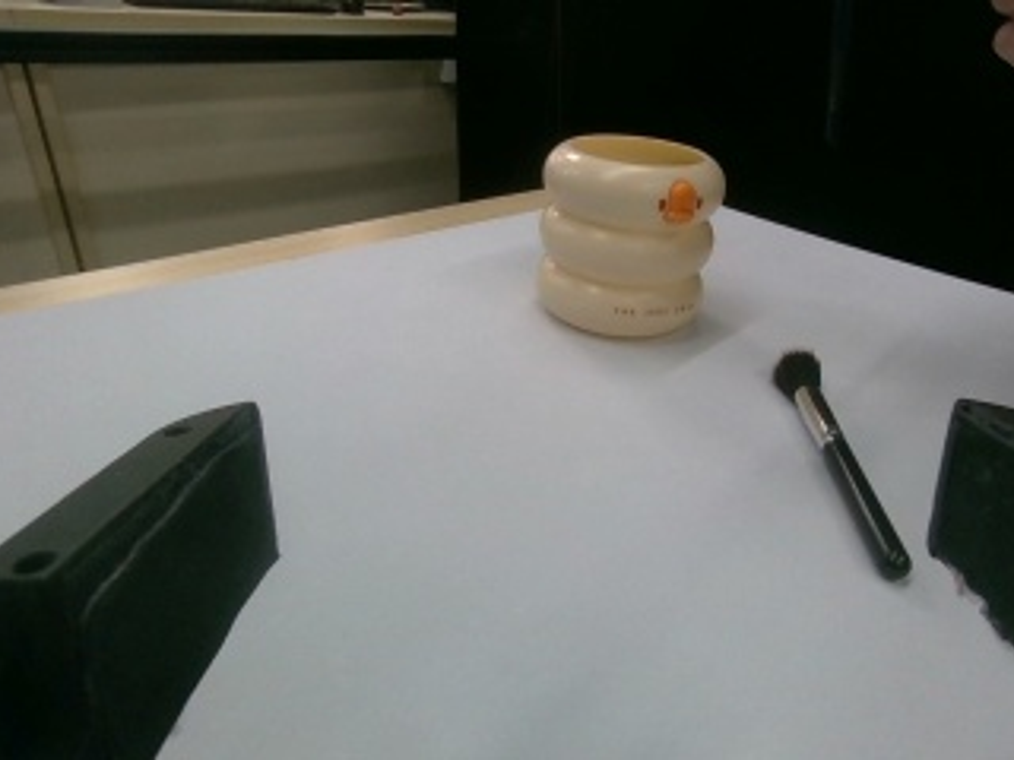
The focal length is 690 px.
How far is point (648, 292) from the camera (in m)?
0.38
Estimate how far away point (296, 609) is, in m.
0.22
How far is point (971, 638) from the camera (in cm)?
22.6
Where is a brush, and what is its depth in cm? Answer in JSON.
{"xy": [800, 368], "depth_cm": 35.0}
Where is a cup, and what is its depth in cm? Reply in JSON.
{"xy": [632, 185], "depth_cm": 35.0}
